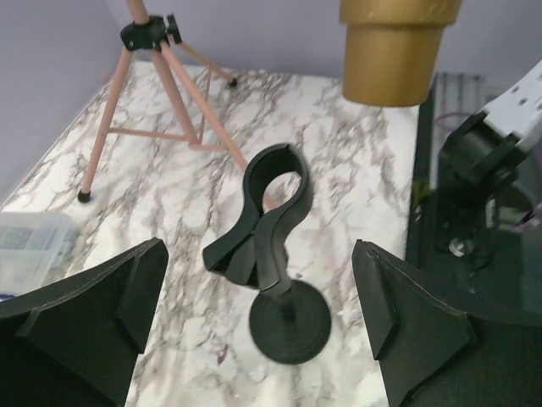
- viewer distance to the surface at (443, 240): 47.6 cm.
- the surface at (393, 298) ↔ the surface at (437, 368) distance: 3.0 cm.
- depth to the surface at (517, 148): 37.9 cm.
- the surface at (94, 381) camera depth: 9.3 cm.
